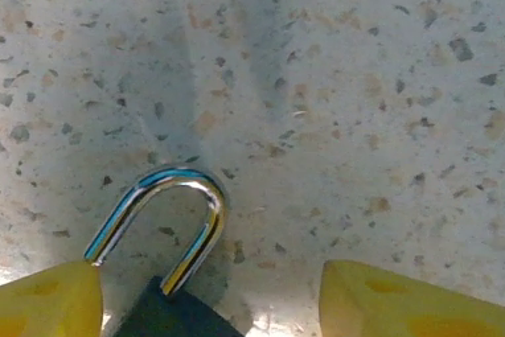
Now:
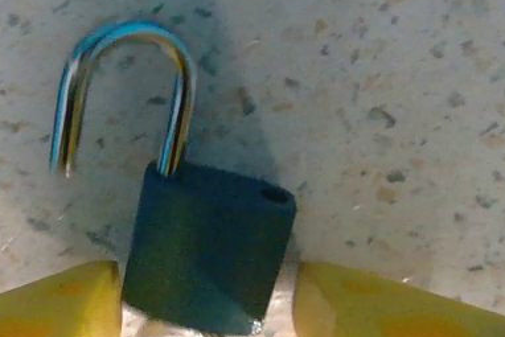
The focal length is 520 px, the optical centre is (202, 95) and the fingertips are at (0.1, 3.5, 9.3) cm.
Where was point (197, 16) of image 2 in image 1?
[222, 174]
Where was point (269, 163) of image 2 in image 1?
[241, 306]
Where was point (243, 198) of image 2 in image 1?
out of view
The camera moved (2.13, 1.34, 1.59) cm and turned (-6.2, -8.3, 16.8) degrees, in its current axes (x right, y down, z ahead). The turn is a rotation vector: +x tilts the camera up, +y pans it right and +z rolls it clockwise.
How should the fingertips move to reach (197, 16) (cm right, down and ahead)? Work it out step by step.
In image 1: (222, 174)
Lens distortion: small
With the camera's turn undone = (222, 174) rotated by (6.2, 8.3, -16.8) degrees = (311, 99)
Parallax in x = 311 - 197 = 114 px
Pixels from centre = 311 - 202 = 109 px
Depth = (focal length * move right - pixels from centre * move ahead) / parallax = (520 * 2.13 - 109 * 1.59) / 114 = (1107.6 - 173.31) / 114 = 934.29 / 114 = 8.2 cm
Right of the camera = (x - centre x) * depth / focal length = (197 - 202) * 8.2 / 520 = -0.1 cm
Down from the camera = (y - centre y) * depth / focal length = (16 - 95) * 8.2 / 520 = -1.2 cm
From the fingertips = (right, down, depth) - fingertips = (-0.1, -1.2, 8.2) - (0.1, 3.5, 9.3) = (-0.2, -4.7, -1.1) cm
Between the fingers? no
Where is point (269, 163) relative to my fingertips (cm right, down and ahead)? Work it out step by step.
In image 1: (241, 306)
Lens distortion: small
With the camera's turn undone = (241, 306) rotated by (6.2, 8.3, -16.8) degrees = (366, 218)
Parallax in x = 366 - 269 = 97 px
Pixels from centre = 366 - 202 = 164 px
Depth = (focal length * move right - pixels from centre * move ahead) / parallax = (520 * 2.13 - 164 * 1.59) / 97 = (1107.6 - 260.76) / 97 = 846.84 / 97 = 8.7 cm
Right of the camera = (x - centre x) * depth / focal length = (269 - 202) * 8.7 / 520 = 1.1 cm
Down from the camera = (y - centre y) * depth / focal length = (163 - 95) * 8.7 / 520 = 1.1 cm
From the fingertips = (right, down, depth) - fingertips = (1.1, 1.1, 8.7) - (0.1, 3.5, 9.3) = (1.0, -2.4, -0.6) cm
Between the fingers? no
